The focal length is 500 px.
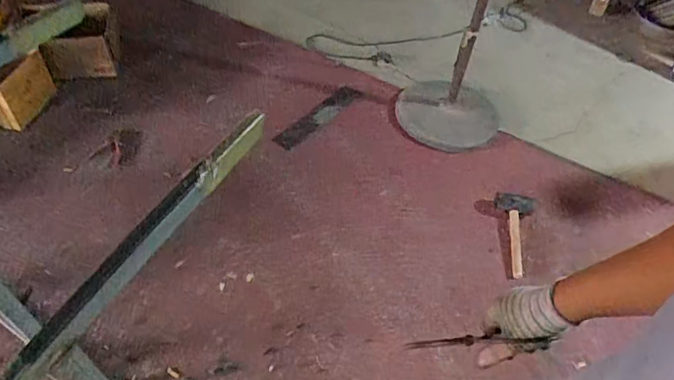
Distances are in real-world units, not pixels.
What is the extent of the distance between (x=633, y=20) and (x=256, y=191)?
200.3 centimetres

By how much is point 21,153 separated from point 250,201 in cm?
86.2

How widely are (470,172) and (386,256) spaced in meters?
0.48

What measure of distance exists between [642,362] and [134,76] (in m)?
2.06

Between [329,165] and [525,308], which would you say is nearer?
[525,308]

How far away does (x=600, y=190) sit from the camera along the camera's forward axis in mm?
1858

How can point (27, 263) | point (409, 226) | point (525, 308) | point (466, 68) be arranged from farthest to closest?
1. point (466, 68)
2. point (409, 226)
3. point (27, 263)
4. point (525, 308)

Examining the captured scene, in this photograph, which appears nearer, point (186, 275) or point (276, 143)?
point (186, 275)

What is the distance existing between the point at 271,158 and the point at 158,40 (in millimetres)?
655

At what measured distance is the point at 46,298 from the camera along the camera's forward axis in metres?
1.47

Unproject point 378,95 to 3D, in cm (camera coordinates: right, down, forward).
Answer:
(17.1, -39.2, 206.2)

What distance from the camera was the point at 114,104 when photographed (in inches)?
81.79

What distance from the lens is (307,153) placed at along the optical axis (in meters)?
1.81

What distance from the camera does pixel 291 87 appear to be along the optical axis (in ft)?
6.60

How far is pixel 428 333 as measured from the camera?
1479mm

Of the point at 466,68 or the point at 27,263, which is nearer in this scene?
the point at 27,263

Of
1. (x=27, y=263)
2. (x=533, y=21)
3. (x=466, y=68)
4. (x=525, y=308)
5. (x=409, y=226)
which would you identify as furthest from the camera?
(x=533, y=21)

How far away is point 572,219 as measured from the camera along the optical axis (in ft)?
5.78

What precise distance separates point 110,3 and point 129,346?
1155 millimetres

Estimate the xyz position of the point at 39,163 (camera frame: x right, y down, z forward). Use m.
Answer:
(-1.043, -0.093, 1.736)

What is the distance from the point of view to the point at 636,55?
2291 mm

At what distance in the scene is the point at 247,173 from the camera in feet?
5.32

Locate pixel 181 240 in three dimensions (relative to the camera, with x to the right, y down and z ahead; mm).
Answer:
(-470, 153, 1502)
